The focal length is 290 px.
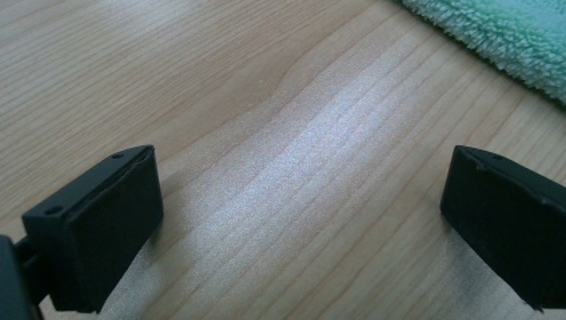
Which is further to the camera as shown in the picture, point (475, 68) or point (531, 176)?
point (475, 68)

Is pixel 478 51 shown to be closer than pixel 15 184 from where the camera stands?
No

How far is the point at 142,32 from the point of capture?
0.126m

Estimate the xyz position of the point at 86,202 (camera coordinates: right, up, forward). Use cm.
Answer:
(-4.0, -0.8, 5.8)

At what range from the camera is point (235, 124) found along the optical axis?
0.109 m

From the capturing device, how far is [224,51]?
12.3 cm

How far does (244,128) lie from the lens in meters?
0.109

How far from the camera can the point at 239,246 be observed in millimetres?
93

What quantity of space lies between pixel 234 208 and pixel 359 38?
9.1cm

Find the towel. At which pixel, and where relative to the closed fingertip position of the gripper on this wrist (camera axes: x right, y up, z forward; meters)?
[501,34], offset (0.084, 0.047, 0.009)

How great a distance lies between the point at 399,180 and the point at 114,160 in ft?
0.291

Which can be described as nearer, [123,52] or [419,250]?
[419,250]

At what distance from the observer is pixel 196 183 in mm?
100

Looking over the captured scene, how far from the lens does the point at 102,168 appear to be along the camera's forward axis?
6.9 cm

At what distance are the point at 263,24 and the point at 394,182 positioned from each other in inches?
3.46

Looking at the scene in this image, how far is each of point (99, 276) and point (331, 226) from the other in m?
0.065

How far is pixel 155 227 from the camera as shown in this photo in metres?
0.090

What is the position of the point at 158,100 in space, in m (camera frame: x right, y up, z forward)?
(-0.049, 0.023, 0.113)
